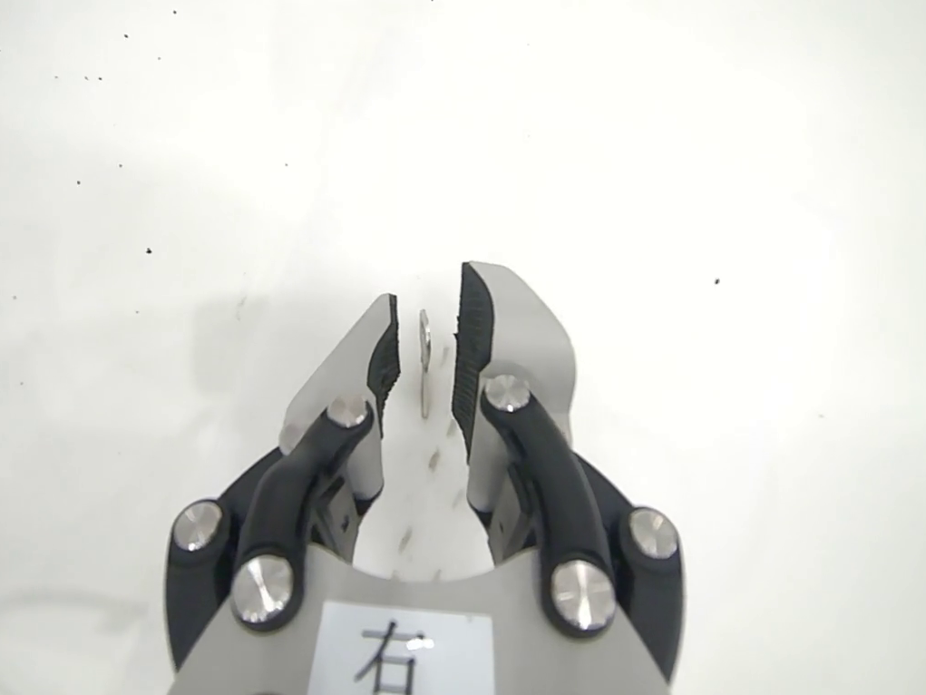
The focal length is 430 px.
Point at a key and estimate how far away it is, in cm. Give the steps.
Position in the image: (425, 365)
Opposite edges: (425, 310), (425, 418)
Size in the image = 418 - 310 = 108 px
True size ≈ 3.7 cm
Distance = focal length · true size / size in the image = 430 · 3.7 / 108 = 14.7 cm
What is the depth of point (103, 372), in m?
0.15
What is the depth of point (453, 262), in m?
0.15
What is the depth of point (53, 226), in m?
0.16
